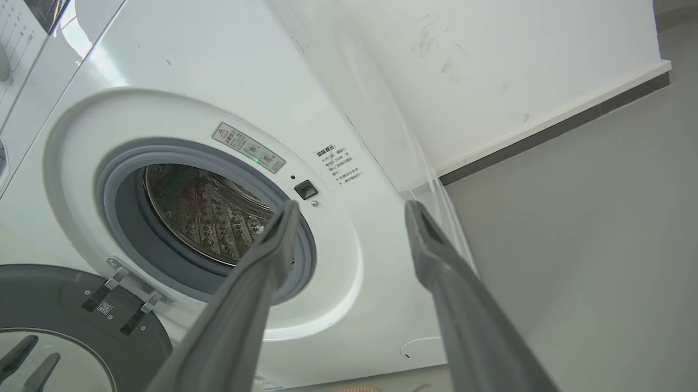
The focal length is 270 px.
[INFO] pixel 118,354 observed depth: 45 cm
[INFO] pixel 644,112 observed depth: 69 cm
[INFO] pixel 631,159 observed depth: 62 cm
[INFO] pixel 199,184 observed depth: 74 cm
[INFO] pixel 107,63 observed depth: 25 cm
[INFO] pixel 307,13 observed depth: 30 cm
